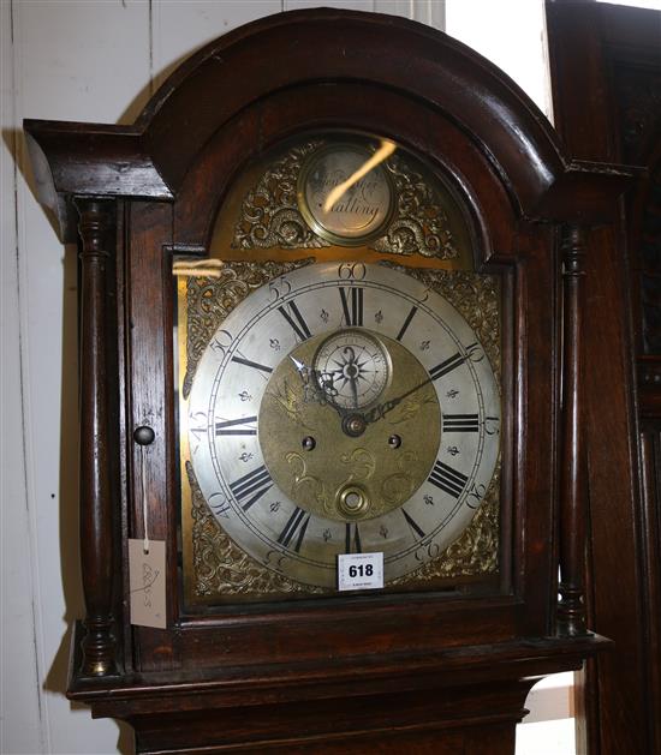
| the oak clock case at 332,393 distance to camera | 118 centimetres |
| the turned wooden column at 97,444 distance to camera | 111 centimetres |
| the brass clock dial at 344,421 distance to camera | 118 centimetres |
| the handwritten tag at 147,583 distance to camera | 112 centimetres |
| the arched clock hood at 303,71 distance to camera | 115 centimetres |
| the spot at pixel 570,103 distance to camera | 152 centimetres |
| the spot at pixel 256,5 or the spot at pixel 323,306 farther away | the spot at pixel 256,5 |
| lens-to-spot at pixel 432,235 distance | 121 centimetres |
